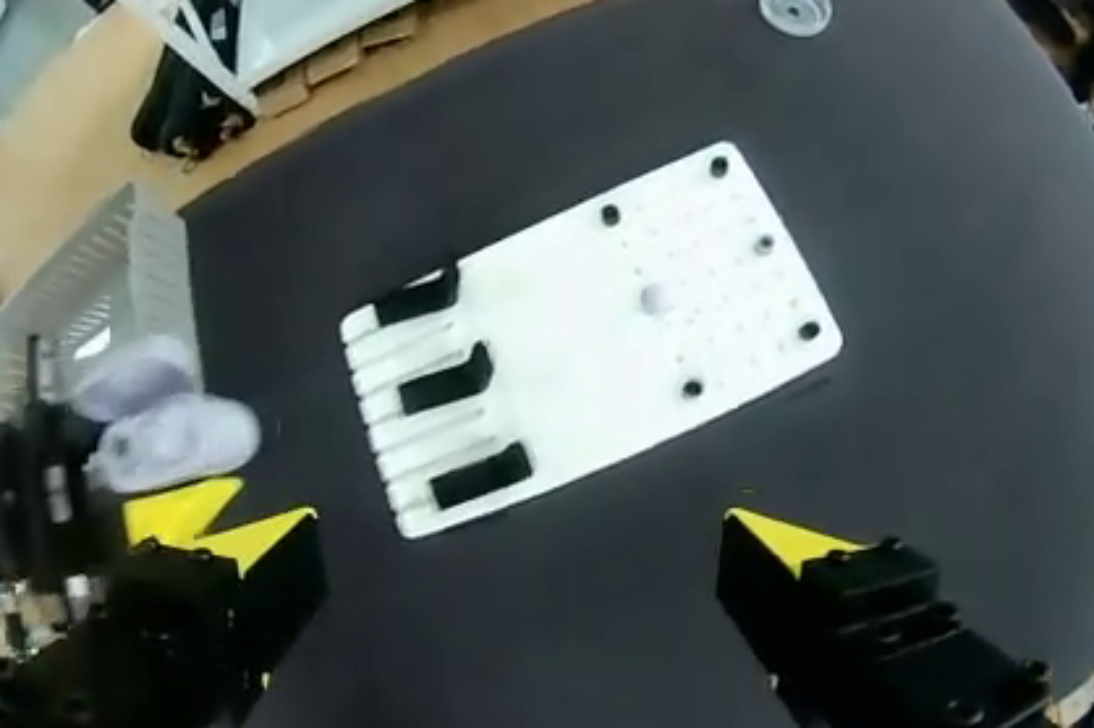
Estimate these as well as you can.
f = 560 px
Of the board and the box, the shallower in depth is the board.
Edge to edge, the board spans 15.9 cm.
